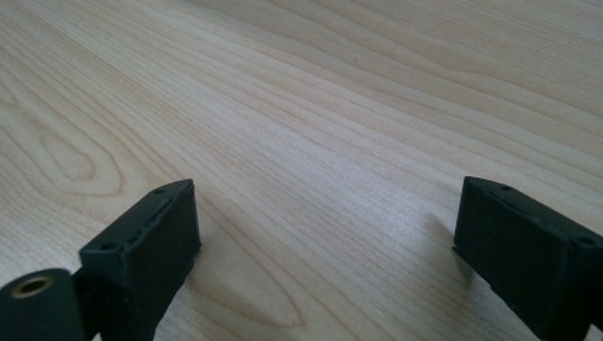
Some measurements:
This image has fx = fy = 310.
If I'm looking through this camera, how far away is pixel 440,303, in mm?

92 mm

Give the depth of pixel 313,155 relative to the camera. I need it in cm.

11.6 cm

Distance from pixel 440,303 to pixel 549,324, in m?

0.033 m

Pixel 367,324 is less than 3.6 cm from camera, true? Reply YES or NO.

NO

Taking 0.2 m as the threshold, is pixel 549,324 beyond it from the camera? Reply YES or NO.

NO

